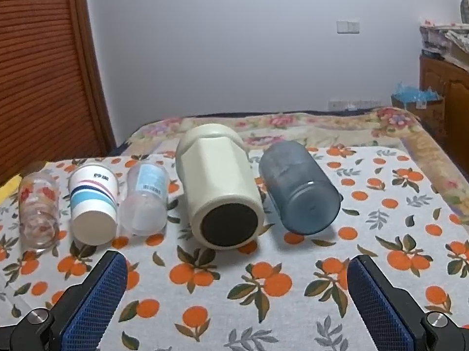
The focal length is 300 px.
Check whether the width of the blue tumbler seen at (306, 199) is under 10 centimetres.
yes
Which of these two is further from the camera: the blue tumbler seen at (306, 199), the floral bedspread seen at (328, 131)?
the floral bedspread
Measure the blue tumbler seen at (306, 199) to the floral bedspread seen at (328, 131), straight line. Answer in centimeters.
104.6 centimetres
